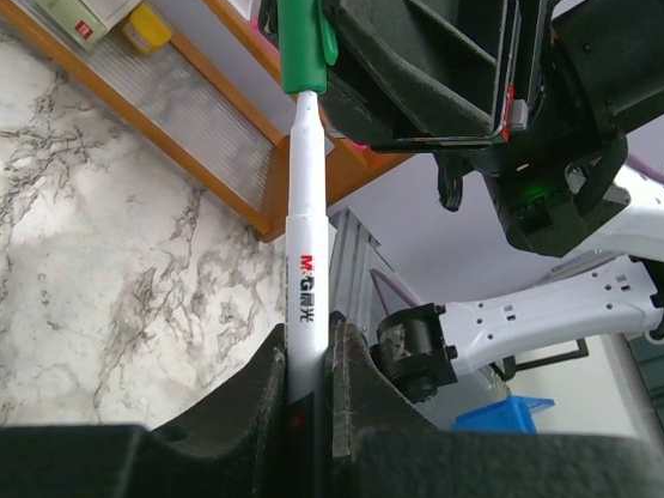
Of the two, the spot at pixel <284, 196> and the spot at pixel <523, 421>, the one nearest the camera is the spot at pixel <284, 196>.
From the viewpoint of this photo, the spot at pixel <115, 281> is 411 mm away.
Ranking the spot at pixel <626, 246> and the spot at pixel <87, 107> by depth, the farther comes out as the spot at pixel <87, 107>.
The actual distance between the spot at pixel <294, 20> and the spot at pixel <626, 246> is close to 333 mm.
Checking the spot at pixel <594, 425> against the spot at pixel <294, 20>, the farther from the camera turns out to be the spot at pixel <594, 425>.
